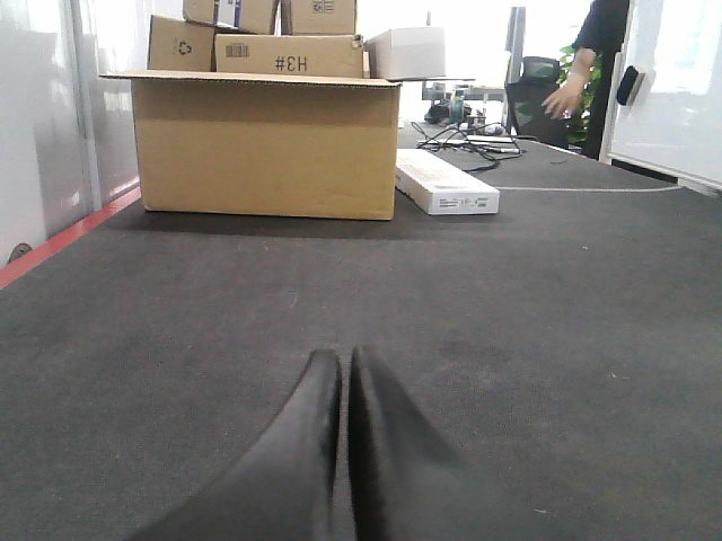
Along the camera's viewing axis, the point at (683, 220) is 42.5 in out.
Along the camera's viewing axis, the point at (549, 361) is 20.9 in out.
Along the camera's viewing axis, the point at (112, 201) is 45.3 in out.
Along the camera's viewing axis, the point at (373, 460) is 3.2 in out.
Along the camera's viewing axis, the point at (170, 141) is 37.9 in out.
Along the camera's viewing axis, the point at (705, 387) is 19.5 in out.
